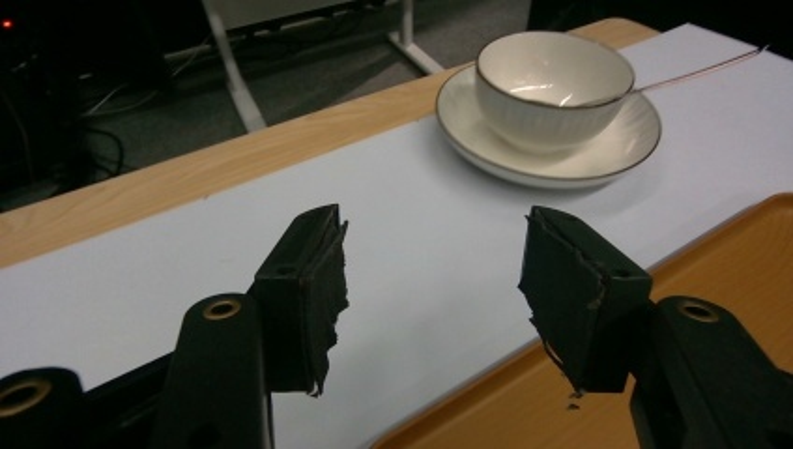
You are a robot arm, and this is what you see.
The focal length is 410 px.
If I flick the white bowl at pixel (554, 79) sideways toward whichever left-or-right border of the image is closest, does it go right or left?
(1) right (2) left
1
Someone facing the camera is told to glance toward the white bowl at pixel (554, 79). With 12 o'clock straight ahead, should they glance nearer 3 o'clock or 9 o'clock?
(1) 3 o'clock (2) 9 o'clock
2
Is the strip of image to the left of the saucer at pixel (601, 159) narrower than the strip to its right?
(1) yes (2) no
2
